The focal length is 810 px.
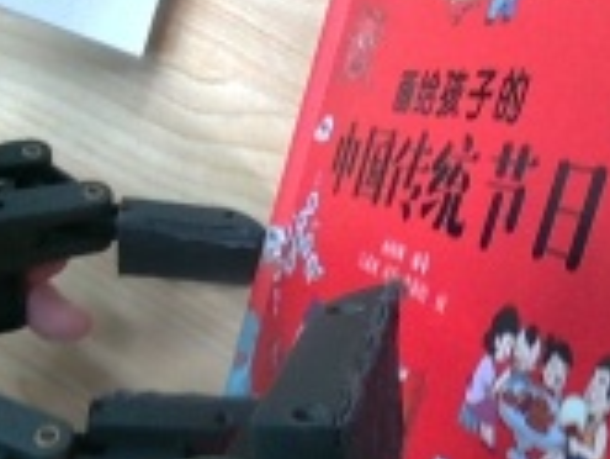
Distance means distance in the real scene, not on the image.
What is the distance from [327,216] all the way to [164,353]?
0.098 m

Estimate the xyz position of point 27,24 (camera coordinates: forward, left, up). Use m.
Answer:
(0.340, 0.100, 0.076)

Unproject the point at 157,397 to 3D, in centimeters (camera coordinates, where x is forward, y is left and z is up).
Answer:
(19.7, 3.3, -4.0)

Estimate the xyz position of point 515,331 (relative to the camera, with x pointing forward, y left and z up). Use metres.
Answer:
(0.114, -0.031, -0.015)

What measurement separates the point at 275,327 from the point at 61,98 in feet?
0.489

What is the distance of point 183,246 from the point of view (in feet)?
0.789

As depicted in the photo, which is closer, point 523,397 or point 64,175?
point 523,397

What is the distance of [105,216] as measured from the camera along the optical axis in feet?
0.782

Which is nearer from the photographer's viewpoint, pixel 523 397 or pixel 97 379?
pixel 523 397

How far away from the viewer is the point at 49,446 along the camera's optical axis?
0.616 feet

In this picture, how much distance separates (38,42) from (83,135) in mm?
45

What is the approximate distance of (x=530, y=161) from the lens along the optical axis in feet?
0.401

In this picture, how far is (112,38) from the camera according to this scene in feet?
0.917

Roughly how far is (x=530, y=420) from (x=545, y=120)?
46 mm

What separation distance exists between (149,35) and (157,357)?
0.357 ft

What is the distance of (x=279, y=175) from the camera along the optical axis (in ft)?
0.836

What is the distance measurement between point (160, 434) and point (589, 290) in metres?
0.123

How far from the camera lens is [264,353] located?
0.223 meters

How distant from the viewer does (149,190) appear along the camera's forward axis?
0.290 metres

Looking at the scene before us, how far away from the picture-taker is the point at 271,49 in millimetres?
262

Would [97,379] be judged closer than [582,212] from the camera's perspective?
No
